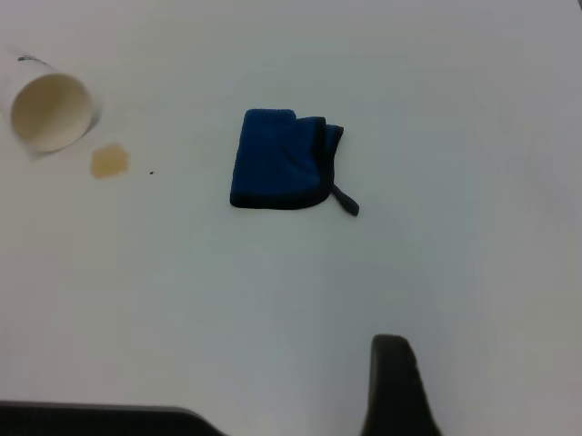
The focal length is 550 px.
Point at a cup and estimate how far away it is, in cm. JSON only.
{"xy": [50, 110], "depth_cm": 60.7}
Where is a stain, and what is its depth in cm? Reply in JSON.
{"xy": [109, 161], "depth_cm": 60.0}
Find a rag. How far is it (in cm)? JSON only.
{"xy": [281, 161], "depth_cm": 57.7}
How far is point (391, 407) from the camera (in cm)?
9.4
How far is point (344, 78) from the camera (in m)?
0.656
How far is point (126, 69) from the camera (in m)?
0.678
